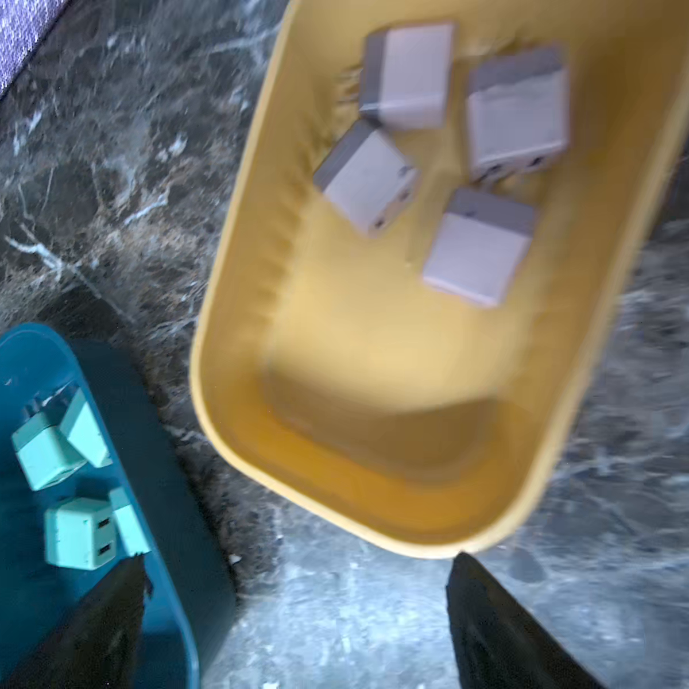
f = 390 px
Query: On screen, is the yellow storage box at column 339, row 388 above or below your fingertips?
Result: Above
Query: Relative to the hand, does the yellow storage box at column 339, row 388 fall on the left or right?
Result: Right
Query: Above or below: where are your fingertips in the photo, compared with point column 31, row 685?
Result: Above
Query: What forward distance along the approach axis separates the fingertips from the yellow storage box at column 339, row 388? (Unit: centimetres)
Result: Approx. 14.0 cm
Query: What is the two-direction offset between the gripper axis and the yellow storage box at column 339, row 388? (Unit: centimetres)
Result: 2.9 cm to the right and 3.8 cm down
